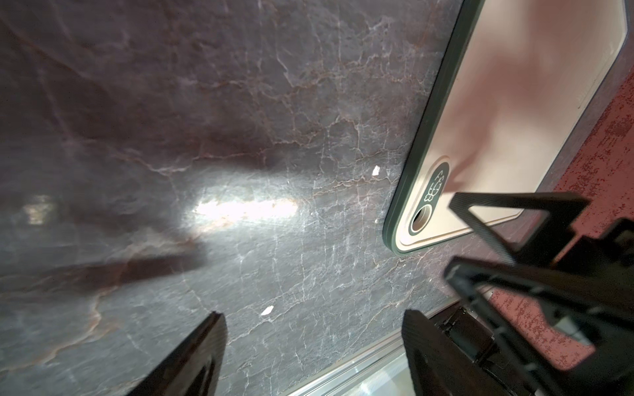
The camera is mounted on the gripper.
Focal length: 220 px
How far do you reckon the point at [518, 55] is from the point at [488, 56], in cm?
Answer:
About 4.6 centimeters apart.
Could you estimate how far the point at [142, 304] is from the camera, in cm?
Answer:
Roughly 10.1 centimeters from the viewpoint.
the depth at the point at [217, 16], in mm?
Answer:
The camera is 75 millimeters from the point at [217, 16].
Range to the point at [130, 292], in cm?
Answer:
Approximately 9.6 centimeters.
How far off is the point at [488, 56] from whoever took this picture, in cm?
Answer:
Around 15.3 centimeters.
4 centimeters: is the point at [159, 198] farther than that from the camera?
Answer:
yes
